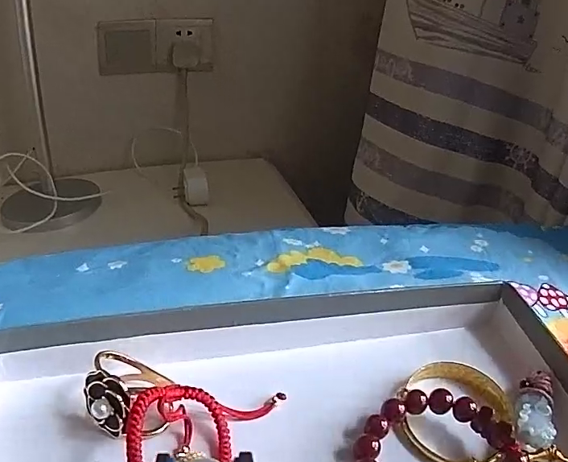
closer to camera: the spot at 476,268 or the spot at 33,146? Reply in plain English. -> Of the spot at 476,268 and the spot at 33,146, the camera is closer to the spot at 476,268.
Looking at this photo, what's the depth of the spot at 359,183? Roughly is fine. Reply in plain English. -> The estimated depth of the spot at 359,183 from the camera is 64 cm.
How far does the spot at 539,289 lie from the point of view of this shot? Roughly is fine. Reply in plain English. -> From where the picture was taken, the spot at 539,289 is about 33 cm away.
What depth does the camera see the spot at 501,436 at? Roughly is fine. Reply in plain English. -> The spot at 501,436 has a depth from the camera of 18 cm.
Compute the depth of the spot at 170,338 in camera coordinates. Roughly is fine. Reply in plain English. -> Looking through the camera, the spot at 170,338 is about 22 cm away.
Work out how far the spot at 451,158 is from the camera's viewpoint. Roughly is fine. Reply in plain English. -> The spot at 451,158 sits 56 cm from the camera.
